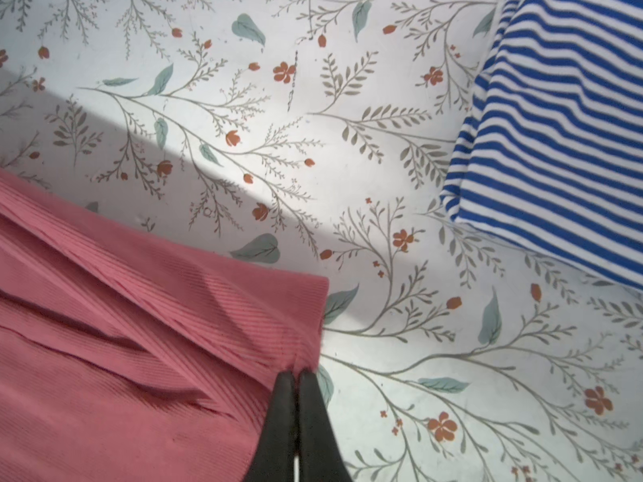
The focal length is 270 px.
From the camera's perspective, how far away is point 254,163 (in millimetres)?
188

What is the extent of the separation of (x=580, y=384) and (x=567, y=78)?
0.17m

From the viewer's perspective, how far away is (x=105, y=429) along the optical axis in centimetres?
15.3

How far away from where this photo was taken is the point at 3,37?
7.73 inches

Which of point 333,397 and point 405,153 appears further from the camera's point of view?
point 405,153

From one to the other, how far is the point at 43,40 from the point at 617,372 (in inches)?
18.18

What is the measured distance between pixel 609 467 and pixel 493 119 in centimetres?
19.6

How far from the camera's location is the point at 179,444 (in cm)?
15.4

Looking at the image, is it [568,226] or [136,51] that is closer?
[568,226]

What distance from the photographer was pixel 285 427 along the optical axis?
69 mm

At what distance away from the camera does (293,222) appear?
0.602 feet

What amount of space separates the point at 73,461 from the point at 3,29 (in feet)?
1.03

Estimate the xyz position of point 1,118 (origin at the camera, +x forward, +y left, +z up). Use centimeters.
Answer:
(18.7, 25.2, 9.0)

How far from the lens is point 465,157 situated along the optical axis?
0.18 m

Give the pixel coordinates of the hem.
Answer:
(307, 318)

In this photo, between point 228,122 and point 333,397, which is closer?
point 333,397

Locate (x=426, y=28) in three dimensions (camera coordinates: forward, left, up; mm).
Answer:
(205, -77, 148)

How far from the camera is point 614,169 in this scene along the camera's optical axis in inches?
6.56
